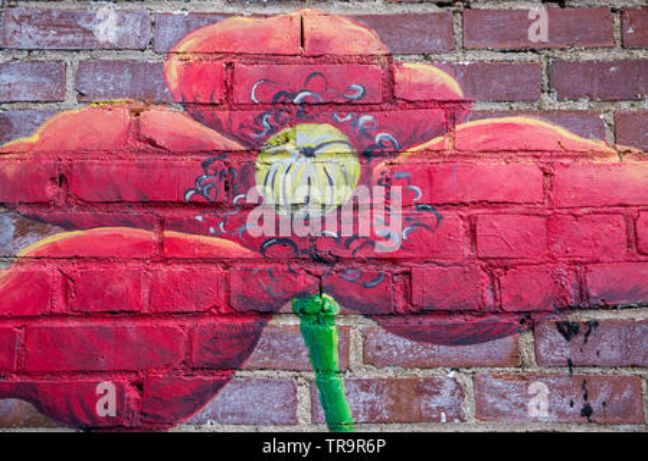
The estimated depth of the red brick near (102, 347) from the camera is 0.94 meters.
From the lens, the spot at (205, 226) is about 0.95 meters away.
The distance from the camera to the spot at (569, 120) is 0.97 meters.
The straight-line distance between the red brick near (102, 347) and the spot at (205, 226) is 0.20 meters.
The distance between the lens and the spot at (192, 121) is 0.97 meters.
